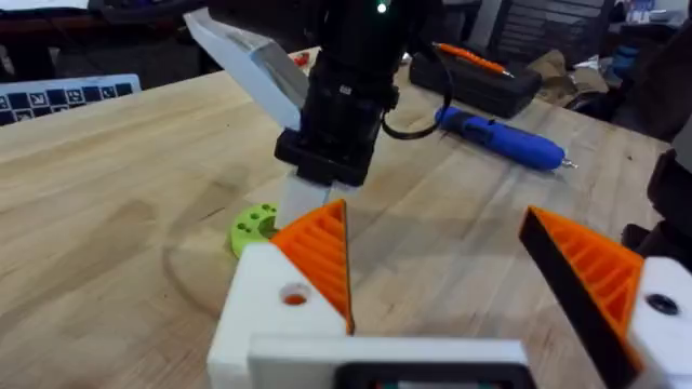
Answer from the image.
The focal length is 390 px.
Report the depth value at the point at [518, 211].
0.506 m
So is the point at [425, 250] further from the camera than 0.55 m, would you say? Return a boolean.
false
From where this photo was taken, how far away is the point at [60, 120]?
0.527 m
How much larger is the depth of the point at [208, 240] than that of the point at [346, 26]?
0.153 m
